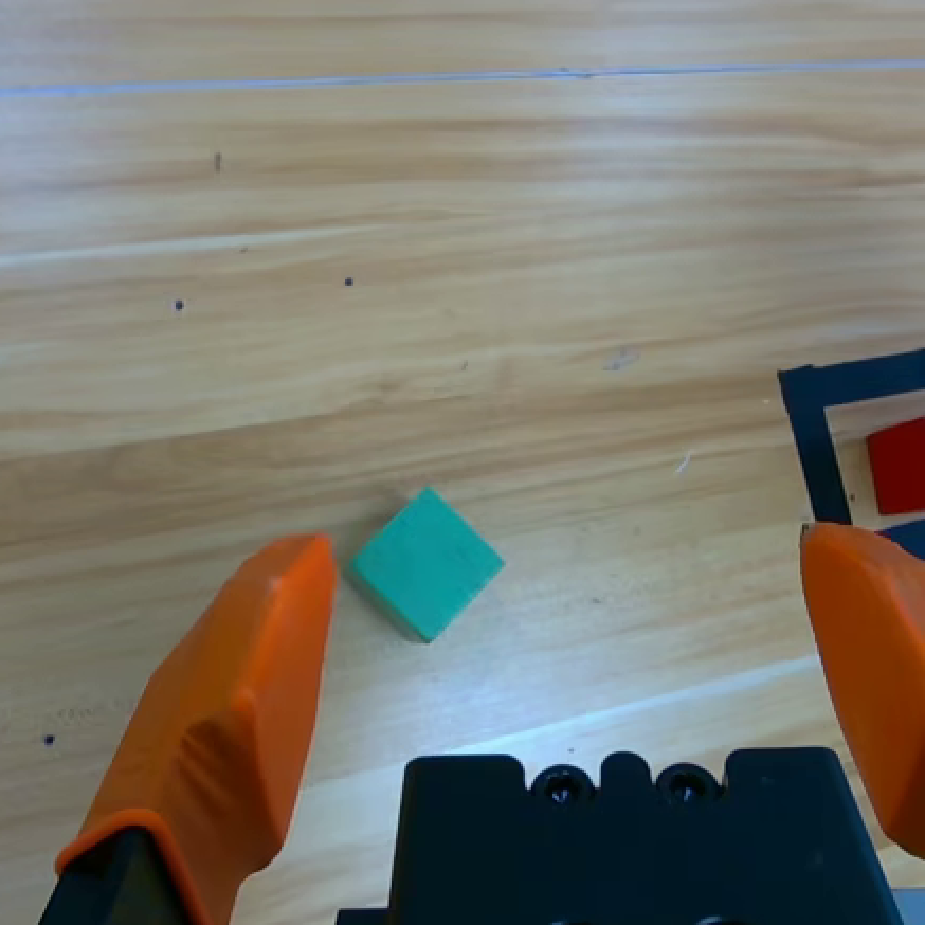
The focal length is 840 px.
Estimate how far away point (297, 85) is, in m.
0.35
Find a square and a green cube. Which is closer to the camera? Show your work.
Square: pixel (811, 390), depth ≈ 39.4 cm
Green cube: pixel (426, 566), depth ≈ 29.3 cm
Comparison: 29.3 < 39.4
Closer to the camera: green cube
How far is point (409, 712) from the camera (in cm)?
32.4
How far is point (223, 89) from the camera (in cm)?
34.0
